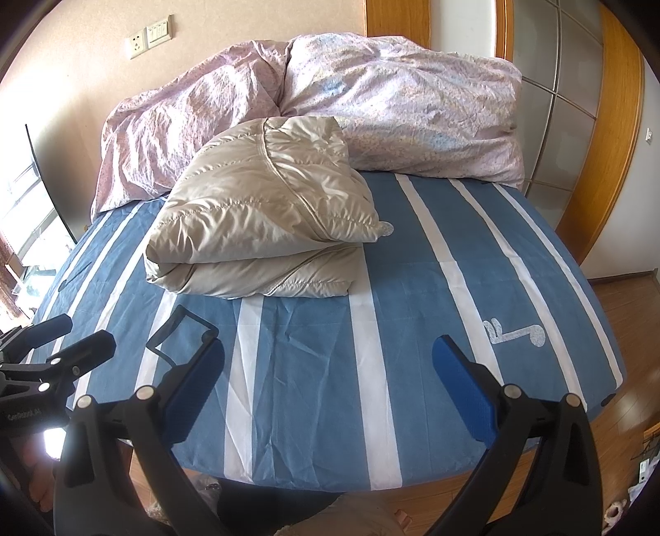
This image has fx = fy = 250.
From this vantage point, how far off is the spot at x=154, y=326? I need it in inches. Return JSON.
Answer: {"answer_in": 10.9}
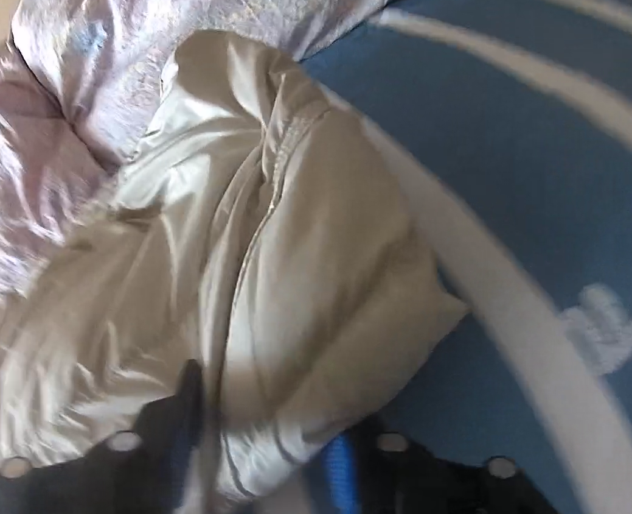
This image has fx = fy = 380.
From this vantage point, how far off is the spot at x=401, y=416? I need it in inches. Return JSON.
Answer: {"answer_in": 5.8}
